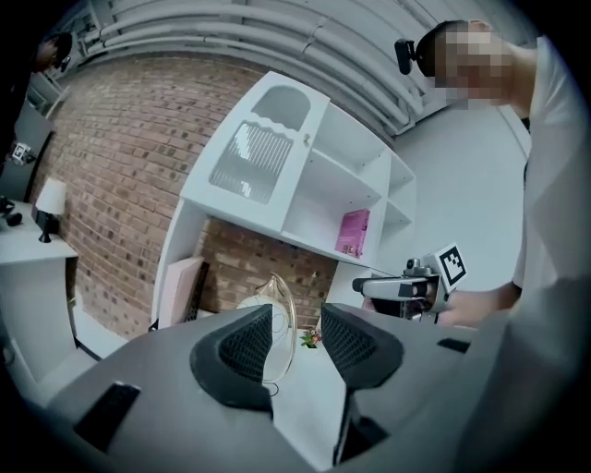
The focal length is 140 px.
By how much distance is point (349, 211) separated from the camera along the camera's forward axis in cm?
73.3

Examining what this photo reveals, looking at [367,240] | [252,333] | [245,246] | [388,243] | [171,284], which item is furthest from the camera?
[388,243]

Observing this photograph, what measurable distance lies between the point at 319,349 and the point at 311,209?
705 mm

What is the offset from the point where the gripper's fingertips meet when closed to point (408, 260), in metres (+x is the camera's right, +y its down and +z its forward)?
(0.218, -0.002, 0.123)

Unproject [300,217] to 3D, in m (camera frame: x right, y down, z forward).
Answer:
(0.024, -0.090, 0.689)

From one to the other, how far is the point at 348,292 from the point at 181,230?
69.2 cm

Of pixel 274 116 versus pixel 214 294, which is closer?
pixel 274 116

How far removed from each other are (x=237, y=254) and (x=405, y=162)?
5.051ft

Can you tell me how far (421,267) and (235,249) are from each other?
2.252 ft

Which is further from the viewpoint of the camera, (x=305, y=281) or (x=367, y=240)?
(x=305, y=281)

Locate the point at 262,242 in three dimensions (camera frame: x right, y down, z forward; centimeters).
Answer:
(-16.8, 3.6, 69.4)

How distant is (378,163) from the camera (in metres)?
0.657

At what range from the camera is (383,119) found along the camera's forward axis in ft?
2.947

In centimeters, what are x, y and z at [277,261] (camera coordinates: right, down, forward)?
(-9.6, 13.9, 72.0)

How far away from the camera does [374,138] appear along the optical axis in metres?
0.584

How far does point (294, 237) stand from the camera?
0.424 m

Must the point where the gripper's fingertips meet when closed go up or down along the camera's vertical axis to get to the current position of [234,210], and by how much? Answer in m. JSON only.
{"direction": "up", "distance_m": 0.121}

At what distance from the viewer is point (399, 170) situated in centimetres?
69.7

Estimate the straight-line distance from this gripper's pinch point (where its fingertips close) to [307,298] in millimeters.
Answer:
744

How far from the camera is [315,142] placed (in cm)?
72.3

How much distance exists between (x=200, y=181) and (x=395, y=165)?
0.964m

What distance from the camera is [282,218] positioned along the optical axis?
391 mm

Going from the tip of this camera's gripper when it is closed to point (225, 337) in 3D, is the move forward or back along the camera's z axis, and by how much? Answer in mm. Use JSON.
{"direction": "back", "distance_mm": 50}

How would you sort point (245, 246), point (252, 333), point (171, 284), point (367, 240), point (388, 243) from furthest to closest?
point (388, 243)
point (245, 246)
point (367, 240)
point (171, 284)
point (252, 333)

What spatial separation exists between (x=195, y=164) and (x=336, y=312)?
1.507ft

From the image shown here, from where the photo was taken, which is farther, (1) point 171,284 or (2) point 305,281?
(2) point 305,281

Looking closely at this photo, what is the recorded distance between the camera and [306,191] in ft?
2.295
